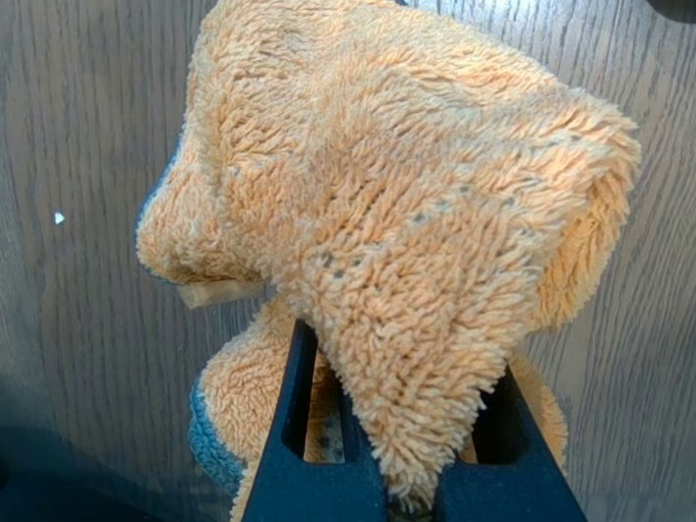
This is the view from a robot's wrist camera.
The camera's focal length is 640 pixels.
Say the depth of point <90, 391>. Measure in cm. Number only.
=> 47.3
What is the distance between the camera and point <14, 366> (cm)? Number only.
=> 46.4
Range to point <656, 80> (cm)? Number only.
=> 39.2
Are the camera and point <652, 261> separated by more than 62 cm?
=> No
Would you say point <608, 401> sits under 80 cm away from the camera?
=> Yes
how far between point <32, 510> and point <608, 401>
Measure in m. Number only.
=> 0.420
